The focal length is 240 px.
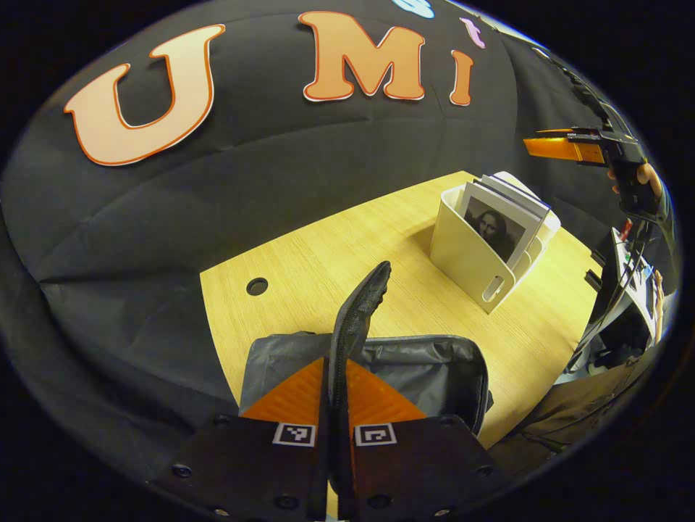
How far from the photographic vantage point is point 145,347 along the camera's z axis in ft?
1.559

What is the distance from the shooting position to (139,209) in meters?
0.348

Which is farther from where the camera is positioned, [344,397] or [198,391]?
[198,391]

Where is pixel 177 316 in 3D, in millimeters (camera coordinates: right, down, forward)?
(-539, 199, 571)

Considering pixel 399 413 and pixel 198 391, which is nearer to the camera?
pixel 399 413

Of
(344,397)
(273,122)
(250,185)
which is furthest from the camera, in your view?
(250,185)

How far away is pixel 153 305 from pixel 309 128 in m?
0.732

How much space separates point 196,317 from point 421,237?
74.1 centimetres

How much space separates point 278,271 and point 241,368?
0.295 m

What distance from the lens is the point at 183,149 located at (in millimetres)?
328

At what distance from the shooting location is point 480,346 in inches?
16.44

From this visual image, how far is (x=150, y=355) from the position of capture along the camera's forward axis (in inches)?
19.01

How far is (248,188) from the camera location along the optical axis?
0.496m

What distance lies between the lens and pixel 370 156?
62.4 centimetres

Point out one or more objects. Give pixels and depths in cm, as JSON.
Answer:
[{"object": "pale wood tabletop", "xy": [331, 254], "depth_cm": 62.3}]

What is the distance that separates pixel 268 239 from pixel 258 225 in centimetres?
7.5

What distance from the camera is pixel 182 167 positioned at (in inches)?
14.08

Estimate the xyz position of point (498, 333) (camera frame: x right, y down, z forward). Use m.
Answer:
(0.357, 0.186, 0.435)
